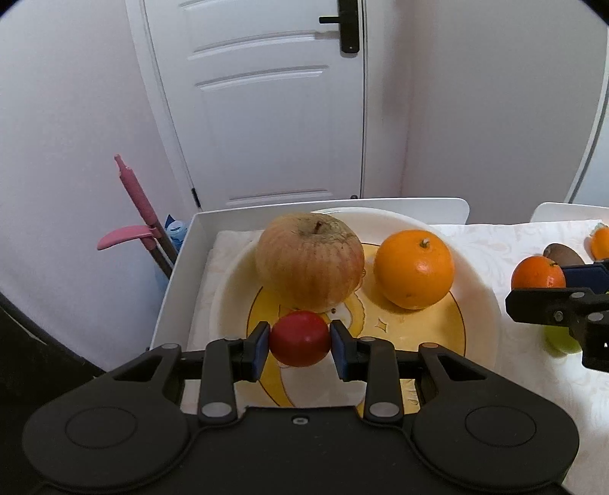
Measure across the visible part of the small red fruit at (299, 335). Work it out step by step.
Real span: about 2.9 cm
Endpoints: (299, 310), (299, 366)
Apparent span = 366 - 310 = 56 px
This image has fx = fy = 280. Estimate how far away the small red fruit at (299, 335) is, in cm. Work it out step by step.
Depth = focal length * real span / apparent span = 280 * 2.9 / 56 = 14.5 cm
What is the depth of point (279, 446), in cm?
5.0
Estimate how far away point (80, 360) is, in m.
0.317
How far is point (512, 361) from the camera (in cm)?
16.8
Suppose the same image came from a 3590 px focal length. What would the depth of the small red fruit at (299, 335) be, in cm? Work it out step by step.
Depth = focal length * real span / apparent span = 3590 * 2.9 / 56 = 185.9 cm
